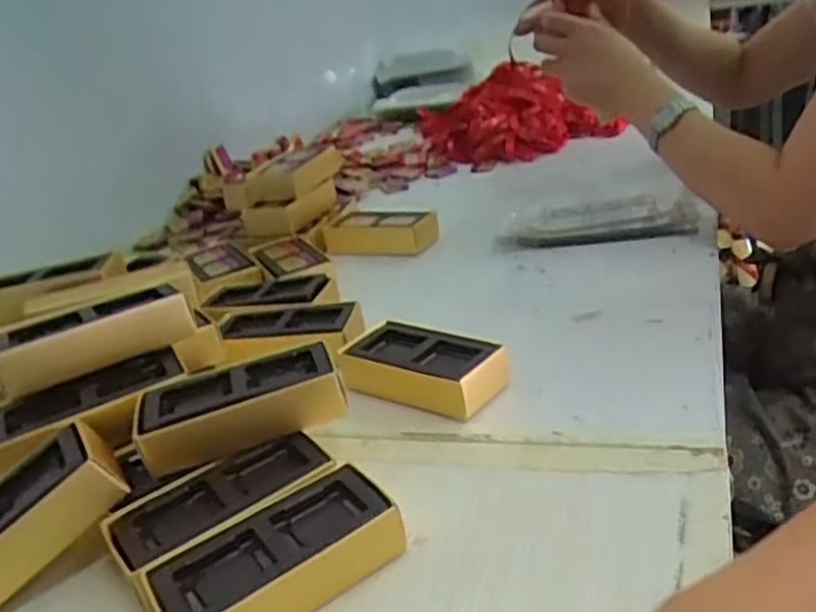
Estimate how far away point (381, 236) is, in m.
0.820
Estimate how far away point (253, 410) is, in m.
0.435
